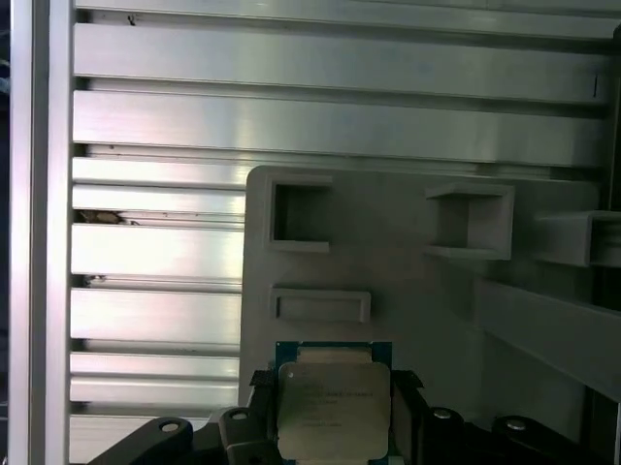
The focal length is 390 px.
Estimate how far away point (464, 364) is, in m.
0.237
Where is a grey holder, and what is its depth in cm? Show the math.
Position in the image: (475, 212)
Opposite edges: (467, 259), (469, 183)
Span in the image = sqrt((469 - 467)**2 + (259 - 183)**2) = 76 px
Physical span ~ 3.9 cm
Depth = focal length * physical span / span in the image = 390 * 3.9 / 76 = 20.0 cm
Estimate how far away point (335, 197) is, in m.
0.229
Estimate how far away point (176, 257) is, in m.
0.234
